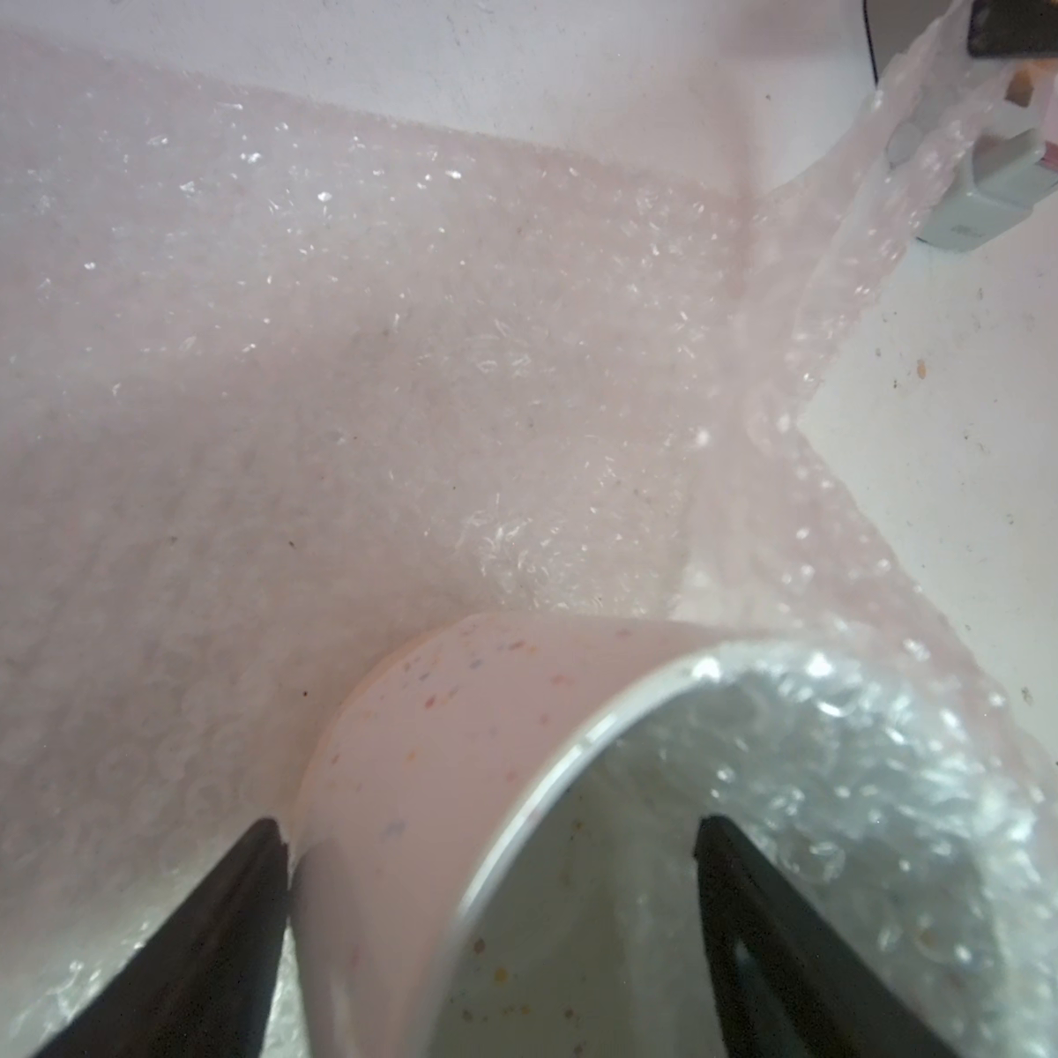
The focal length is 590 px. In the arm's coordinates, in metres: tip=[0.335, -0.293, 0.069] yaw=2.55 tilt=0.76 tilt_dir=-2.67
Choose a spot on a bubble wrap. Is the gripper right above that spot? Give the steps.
Bubble wrap: pixel (148, 383)
Going straight down, the gripper lands at: (401, 785)
Gap right in the picture ≈ -0.059 m
Gap up in the picture ≈ 0.084 m
Picture right, in the arm's axes = (cos(yaw), sin(yaw)) = (cos(2.55), sin(2.55)) = (-0.830, 0.558)
Picture up, in the arm's axes = (-sin(yaw), cos(yaw)) = (-0.558, -0.830)
Move = gap right × picture right + gap up × picture up = -0.059 × (-0.830, 0.558) + 0.084 × (-0.558, -0.830) = (0.002, -0.103) m
Target = tip + move = (0.335, -0.293) + (0.002, -0.103) = (0.337, -0.396) m
Length of the move = √(0.002² + (-0.103)²) = 0.103 m
Lined up (within 0.02 m)? 0.103 ≥ 0.02, so no
